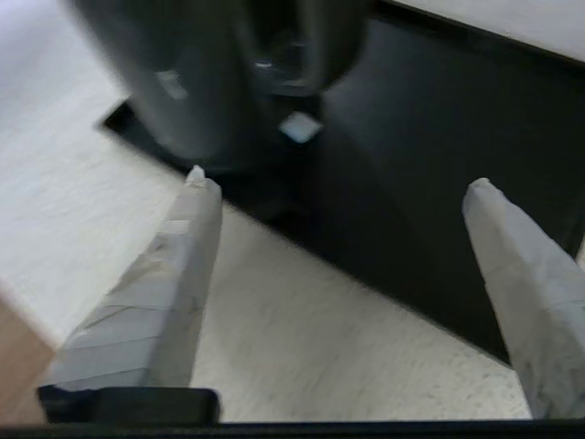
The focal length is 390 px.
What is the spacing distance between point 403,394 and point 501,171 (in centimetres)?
16.7

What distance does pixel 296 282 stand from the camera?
263 millimetres

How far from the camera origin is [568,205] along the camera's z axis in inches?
9.91

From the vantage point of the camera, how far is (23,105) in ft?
1.250

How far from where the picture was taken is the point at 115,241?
11.72 inches

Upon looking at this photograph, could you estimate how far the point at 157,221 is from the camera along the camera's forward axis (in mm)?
301

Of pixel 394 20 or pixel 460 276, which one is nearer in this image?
pixel 460 276

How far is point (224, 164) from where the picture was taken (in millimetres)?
287

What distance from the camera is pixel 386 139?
298mm

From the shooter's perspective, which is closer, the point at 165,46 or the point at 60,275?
the point at 165,46

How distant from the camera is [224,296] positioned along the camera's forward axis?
266 mm

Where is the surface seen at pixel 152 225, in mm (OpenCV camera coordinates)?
(-105, 4, 300)

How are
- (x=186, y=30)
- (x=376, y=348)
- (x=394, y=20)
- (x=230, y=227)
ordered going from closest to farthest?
(x=186, y=30) → (x=376, y=348) → (x=230, y=227) → (x=394, y=20)

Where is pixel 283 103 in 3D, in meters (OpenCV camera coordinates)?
(-0.006, -0.077, 0.259)

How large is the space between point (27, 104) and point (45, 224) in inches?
5.67

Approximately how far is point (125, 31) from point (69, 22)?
0.318 metres

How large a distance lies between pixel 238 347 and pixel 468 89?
10.38 inches

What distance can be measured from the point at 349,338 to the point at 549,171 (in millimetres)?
183

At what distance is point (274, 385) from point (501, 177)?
0.683ft

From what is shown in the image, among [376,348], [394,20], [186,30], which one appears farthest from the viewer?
[394,20]

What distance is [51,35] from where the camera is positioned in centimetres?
42.7

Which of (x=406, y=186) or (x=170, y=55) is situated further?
(x=406, y=186)

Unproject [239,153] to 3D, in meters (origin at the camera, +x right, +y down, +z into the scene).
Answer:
(-0.036, -0.046, 0.275)
